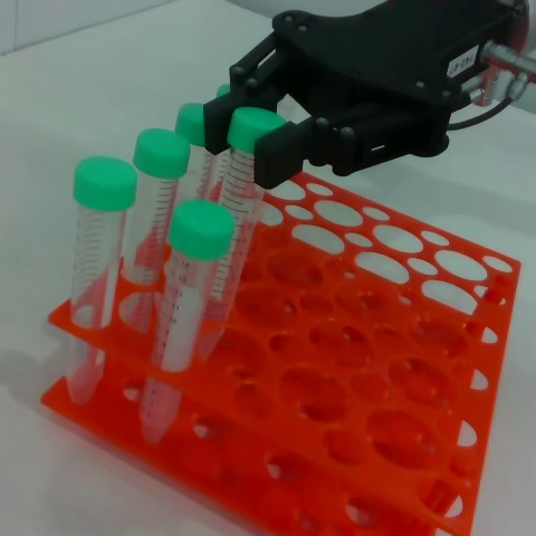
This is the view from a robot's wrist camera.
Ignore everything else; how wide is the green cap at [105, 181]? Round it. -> Looks like 0.02 meters.
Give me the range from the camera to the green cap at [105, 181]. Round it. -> I'd estimate 0.22 meters.
